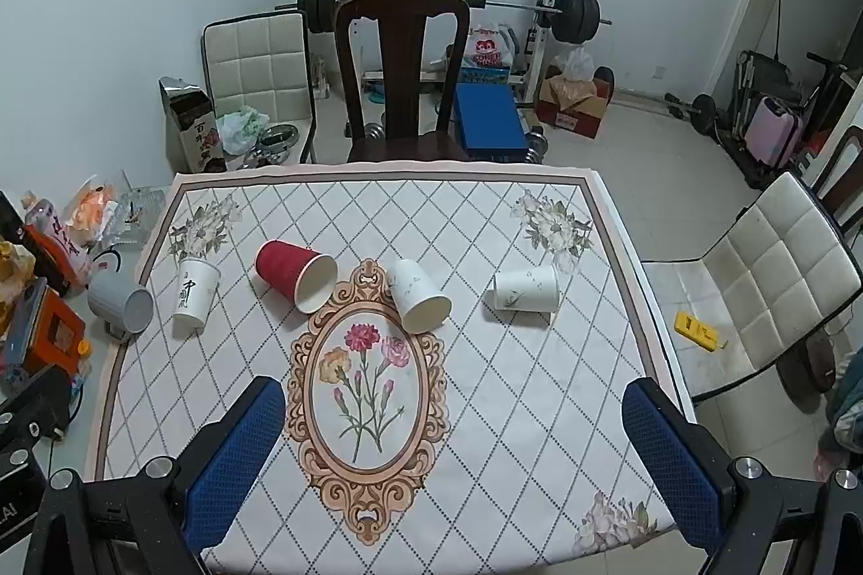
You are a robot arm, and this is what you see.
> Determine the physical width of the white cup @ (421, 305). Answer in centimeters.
6.1 centimeters
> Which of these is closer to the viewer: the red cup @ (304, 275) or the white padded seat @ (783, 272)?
The red cup
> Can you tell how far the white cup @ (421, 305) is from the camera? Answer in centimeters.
52.9 centimeters
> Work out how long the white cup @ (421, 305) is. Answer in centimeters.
10.7 centimeters
